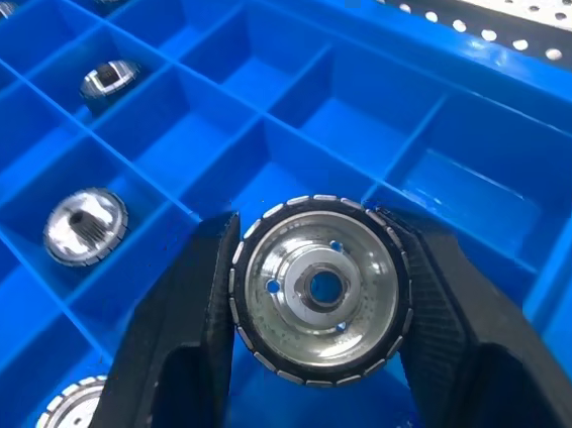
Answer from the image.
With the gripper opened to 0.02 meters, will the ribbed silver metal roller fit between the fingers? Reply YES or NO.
NO
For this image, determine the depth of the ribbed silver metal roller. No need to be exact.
The scene depth at the ribbed silver metal roller is 0.08 meters.
